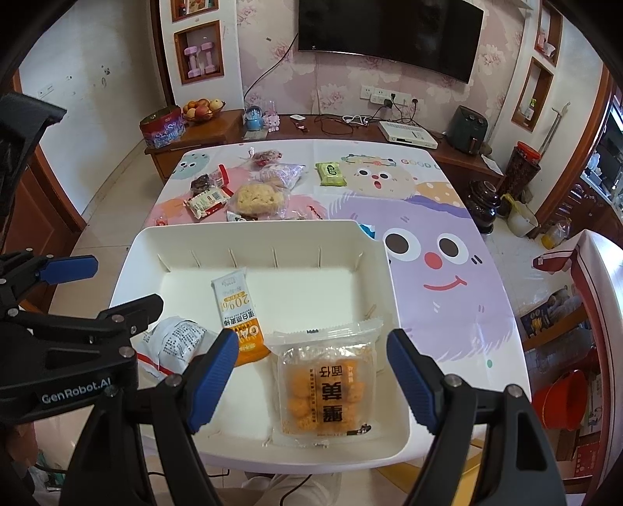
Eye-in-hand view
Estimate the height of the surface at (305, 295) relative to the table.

0.0 cm

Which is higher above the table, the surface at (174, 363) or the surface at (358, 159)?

the surface at (174, 363)

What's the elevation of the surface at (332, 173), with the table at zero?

1.6 cm

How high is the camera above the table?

28.2 cm

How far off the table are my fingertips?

15.3 cm

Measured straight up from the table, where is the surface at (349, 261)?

1.8 cm

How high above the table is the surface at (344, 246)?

4.5 cm

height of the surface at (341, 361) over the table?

7.6 cm

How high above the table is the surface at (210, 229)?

7.8 cm

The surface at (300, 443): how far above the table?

4.0 cm

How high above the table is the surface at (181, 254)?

3.5 cm

